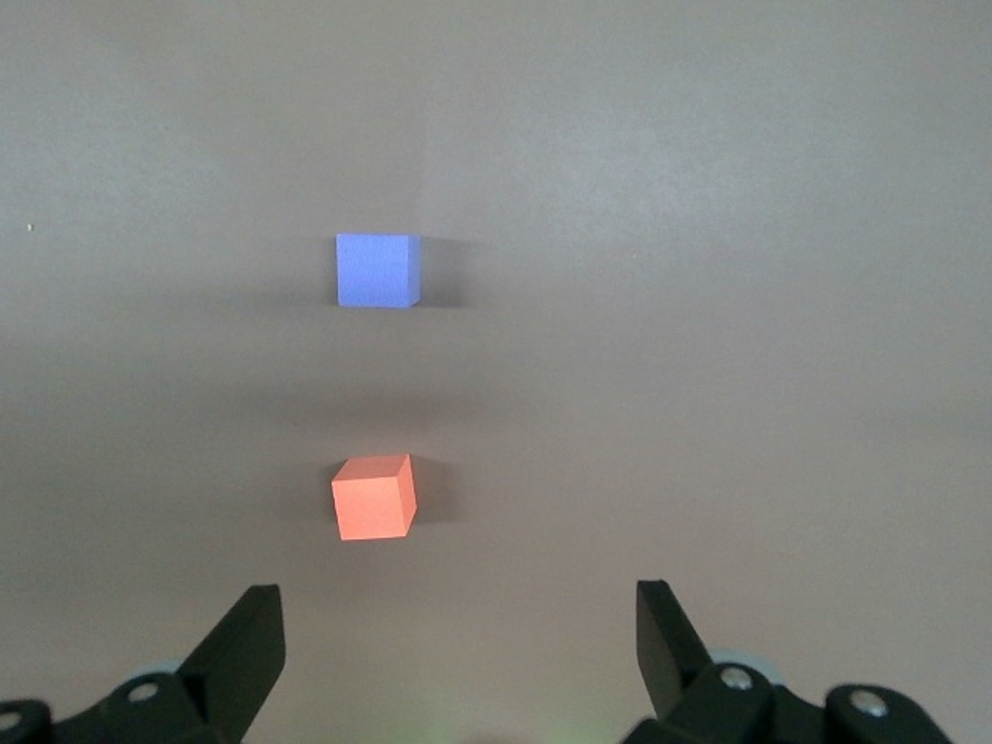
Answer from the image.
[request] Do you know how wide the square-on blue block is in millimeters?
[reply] 67
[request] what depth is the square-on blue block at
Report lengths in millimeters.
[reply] 495
